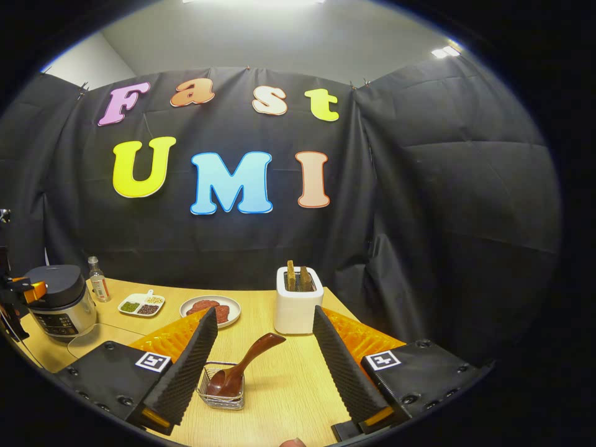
How far back from the lens is point (226,274)?
84.5 centimetres
Compute the depth of point (317,264) in camera coordinates.
100.7 centimetres
How far off is point (189,186) from point (226,274)?
48.5 centimetres
Work out how far point (162,159) is from point (317,264).
94.6 centimetres
Based on this photo, what's the distance between point (109,252) and point (305,213)?
100.0 centimetres
whats closer to the camera point (318,170) or point (162,159)
point (162,159)
